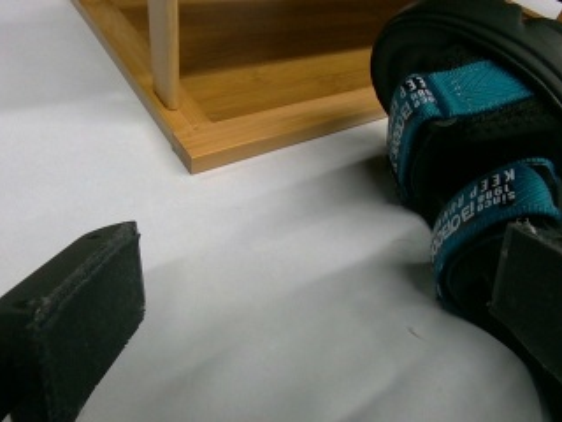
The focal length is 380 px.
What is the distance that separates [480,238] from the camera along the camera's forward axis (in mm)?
103

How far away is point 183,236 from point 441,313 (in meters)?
0.105

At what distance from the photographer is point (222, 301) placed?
0.135 metres

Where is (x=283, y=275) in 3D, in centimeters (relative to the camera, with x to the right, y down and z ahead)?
(0.1, 2.5, 14.6)

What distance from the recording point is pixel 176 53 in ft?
0.562

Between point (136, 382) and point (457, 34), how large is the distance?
6.20 inches

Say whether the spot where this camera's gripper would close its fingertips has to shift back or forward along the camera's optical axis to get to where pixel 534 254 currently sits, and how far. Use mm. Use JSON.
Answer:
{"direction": "back", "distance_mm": 39}

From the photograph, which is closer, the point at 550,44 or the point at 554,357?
the point at 554,357

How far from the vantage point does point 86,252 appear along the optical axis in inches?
2.96

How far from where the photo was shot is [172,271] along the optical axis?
0.139 meters

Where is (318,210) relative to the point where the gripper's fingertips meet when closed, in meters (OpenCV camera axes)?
(0.006, -0.008, 0.059)

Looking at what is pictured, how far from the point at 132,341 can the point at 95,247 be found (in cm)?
5.5

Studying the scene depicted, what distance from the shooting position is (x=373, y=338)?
13.5cm

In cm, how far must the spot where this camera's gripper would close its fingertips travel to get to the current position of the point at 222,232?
5.3

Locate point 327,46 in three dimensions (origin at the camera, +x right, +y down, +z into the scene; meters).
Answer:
(0.034, -0.119, 0.276)

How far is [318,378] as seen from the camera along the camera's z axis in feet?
0.403

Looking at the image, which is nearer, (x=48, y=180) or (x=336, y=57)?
(x=48, y=180)

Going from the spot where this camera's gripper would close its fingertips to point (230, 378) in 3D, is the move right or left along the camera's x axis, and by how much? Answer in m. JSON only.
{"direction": "left", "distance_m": 0.026}

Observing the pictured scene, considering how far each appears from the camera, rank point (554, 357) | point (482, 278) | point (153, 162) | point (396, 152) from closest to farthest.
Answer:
1. point (554, 357)
2. point (482, 278)
3. point (396, 152)
4. point (153, 162)

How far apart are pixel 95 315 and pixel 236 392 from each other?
61 mm

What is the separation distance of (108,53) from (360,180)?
165mm

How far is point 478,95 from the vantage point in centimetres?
12.5

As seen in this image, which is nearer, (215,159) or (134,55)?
(215,159)

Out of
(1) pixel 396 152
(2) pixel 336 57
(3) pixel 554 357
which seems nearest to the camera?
(3) pixel 554 357

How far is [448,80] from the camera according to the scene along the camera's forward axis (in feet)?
0.422

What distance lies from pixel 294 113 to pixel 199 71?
0.064 m

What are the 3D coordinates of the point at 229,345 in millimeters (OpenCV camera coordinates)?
(-17, 44, 125)
